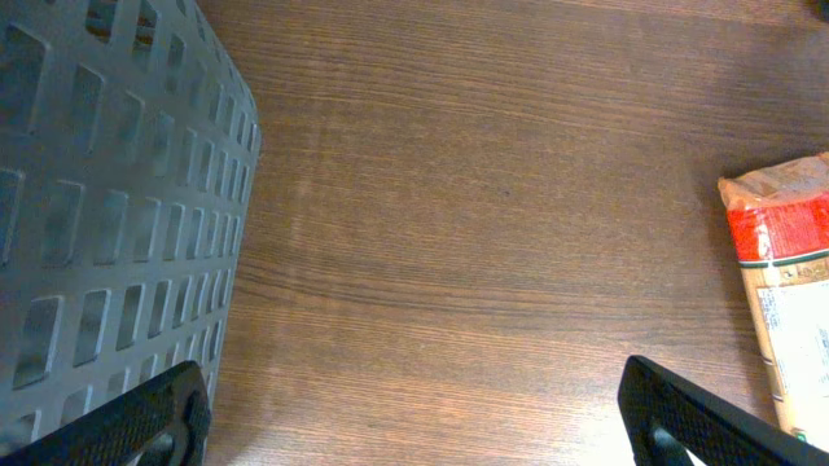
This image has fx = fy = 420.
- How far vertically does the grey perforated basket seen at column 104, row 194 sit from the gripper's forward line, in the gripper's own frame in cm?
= 1.3 up
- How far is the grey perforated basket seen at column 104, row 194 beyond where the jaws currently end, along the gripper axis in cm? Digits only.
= 8.5
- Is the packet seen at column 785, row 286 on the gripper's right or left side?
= right
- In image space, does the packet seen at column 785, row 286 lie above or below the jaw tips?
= above
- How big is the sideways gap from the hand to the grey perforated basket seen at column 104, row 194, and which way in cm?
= 12.4 left
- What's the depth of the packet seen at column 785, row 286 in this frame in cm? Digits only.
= 30.4
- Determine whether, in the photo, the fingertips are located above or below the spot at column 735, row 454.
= above
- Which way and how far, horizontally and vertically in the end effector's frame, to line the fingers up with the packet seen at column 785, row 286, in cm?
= 27.0 right and 9.6 down
